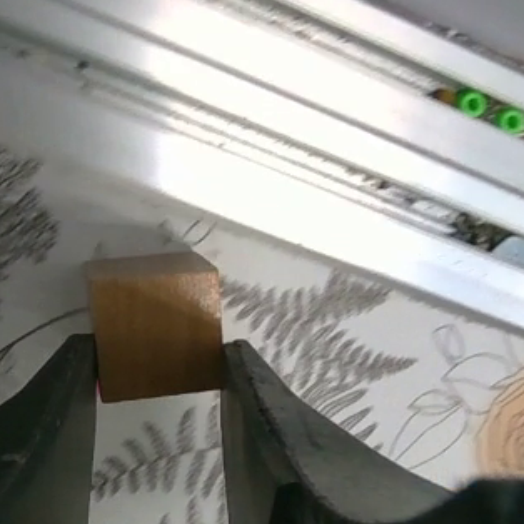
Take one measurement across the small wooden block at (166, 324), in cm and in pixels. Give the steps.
Real span ~ 2.5 cm
Edges: (94, 331), (220, 319)
Span in pixels = sqrt((220 - 94)**2 + (331 - 319)**2) = 127 px
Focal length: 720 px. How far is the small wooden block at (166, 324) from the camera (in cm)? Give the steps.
Depth = focal length * real span / span in pixels = 720 * 2.5 / 127 = 14.2 cm
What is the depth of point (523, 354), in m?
0.183
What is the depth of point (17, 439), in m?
0.092
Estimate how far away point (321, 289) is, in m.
0.172
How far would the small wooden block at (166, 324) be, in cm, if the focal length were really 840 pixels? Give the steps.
Depth = focal length * real span / span in pixels = 840 * 2.5 / 127 = 16.5 cm
